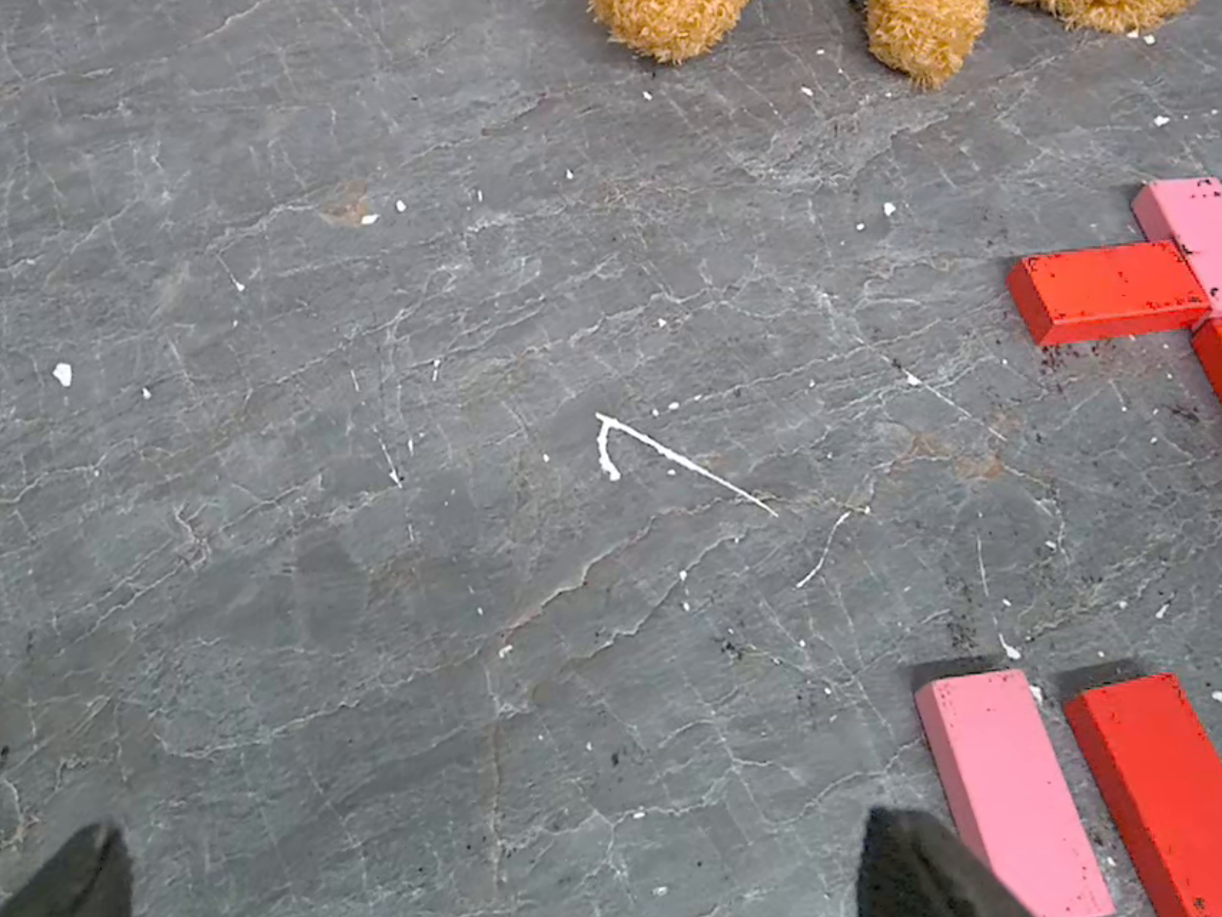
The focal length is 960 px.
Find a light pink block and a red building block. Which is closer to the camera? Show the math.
Light pink block: at (1006, 788), depth ≈ 26.5 cm
Red building block: at (1092, 293), depth ≈ 35.1 cm
Compare the depths: 26.5 < 35.1
Answer: light pink block
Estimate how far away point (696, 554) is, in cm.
31.6
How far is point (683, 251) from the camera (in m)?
0.382
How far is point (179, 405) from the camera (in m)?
0.350
